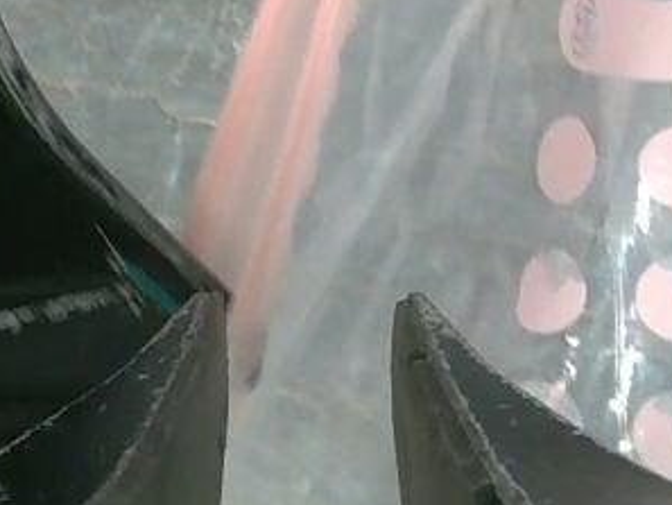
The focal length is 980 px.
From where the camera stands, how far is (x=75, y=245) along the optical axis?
0.15 meters

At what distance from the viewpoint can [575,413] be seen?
309 millimetres

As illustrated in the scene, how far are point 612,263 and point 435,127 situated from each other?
0.244 feet

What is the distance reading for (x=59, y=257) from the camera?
5.89 inches

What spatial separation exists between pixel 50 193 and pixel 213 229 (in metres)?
0.04

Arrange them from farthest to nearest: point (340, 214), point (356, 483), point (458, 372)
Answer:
point (340, 214)
point (356, 483)
point (458, 372)

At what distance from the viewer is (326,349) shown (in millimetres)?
322

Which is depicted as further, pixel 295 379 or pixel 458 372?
pixel 295 379

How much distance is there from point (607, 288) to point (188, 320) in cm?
21.5

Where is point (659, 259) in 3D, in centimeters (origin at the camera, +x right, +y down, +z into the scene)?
(10.5, 0.2, 31.8)

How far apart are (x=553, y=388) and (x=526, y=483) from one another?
0.24 m

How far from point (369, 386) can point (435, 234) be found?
0.06 m

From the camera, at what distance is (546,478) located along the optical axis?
82 mm

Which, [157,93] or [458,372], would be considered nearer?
[458,372]

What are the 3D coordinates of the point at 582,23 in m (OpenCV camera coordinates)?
(0.087, -0.081, 0.341)

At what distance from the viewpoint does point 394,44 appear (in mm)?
347

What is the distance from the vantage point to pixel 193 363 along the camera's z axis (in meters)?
0.11

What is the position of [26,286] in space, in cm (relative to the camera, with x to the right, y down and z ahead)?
(-4.7, 0.5, 14.7)

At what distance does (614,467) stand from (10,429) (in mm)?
97

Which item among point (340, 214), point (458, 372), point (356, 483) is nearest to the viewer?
point (458, 372)

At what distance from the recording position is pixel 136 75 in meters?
0.35

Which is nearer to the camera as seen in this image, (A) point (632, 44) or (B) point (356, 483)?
(B) point (356, 483)

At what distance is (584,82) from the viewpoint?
33.6cm
